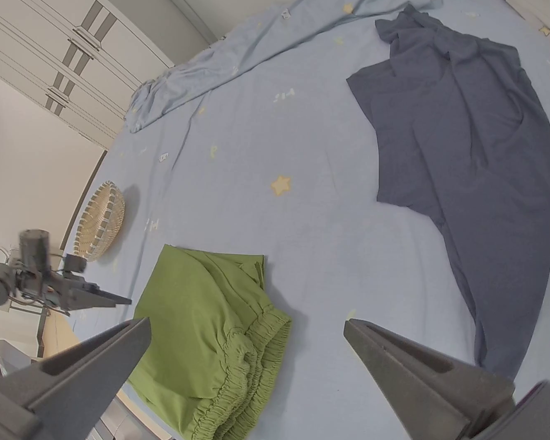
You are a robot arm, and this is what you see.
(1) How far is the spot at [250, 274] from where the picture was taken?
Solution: 11.2 inches
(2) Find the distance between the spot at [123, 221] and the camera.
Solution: 21.9 inches
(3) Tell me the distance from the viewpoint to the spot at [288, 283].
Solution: 10.7 inches
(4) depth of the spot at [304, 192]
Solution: 12.5 inches
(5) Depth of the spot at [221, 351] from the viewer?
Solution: 9.0 inches
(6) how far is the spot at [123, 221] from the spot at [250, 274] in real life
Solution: 20.2 inches
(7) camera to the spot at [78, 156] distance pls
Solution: 98.6 inches
